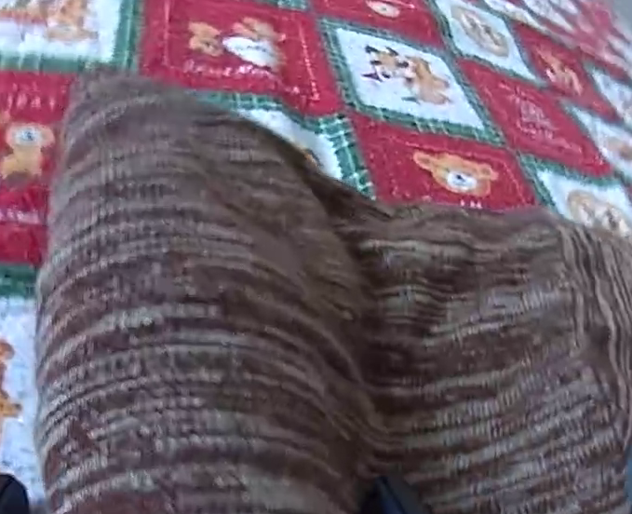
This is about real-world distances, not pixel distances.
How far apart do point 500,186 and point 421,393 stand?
14.9 centimetres

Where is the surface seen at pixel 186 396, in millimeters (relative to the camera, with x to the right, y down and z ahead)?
(-21, 22, 88)

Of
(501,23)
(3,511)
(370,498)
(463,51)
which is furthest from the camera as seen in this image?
(501,23)

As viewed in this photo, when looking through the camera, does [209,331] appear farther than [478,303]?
No

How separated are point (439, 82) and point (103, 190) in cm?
23.8

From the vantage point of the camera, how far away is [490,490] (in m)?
0.120

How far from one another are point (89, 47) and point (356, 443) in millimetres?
194

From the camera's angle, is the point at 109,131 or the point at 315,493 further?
the point at 109,131

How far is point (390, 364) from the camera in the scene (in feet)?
0.440

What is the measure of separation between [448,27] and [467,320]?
11.53 inches

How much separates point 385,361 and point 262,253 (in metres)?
0.042

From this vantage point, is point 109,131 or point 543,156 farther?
point 543,156

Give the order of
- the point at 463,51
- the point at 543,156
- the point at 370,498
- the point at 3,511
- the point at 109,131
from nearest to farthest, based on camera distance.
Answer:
1. the point at 3,511
2. the point at 370,498
3. the point at 109,131
4. the point at 543,156
5. the point at 463,51

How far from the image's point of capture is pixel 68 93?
7.63 inches

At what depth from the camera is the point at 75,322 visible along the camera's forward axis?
0.314ft

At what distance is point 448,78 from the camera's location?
1.023 ft

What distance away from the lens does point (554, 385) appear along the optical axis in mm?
130

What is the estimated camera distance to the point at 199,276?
101 millimetres

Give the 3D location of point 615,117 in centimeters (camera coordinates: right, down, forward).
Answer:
(25.5, -12.1, 42.1)

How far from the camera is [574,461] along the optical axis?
119 millimetres

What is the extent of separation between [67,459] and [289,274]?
5.6 centimetres

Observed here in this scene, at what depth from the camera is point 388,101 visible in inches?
10.56

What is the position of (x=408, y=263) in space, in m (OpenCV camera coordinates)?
(0.024, 0.001, 0.148)
